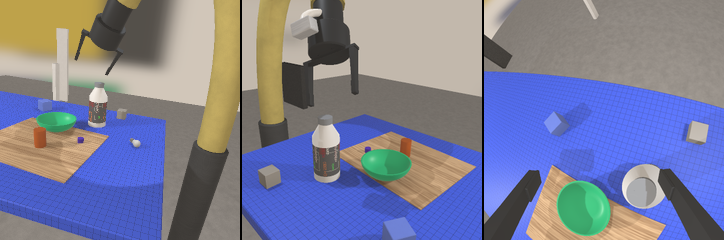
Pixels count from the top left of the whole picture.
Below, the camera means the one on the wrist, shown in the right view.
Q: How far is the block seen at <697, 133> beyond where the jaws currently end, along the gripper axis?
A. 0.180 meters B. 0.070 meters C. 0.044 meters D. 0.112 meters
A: D
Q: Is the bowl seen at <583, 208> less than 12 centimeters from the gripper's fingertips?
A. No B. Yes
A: A
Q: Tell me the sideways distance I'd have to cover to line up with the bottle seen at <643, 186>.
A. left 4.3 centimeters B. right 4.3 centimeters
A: B
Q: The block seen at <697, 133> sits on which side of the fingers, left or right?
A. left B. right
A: B
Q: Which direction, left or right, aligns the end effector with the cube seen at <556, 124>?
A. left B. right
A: A
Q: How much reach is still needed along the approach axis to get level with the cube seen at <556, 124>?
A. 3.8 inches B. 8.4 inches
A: B
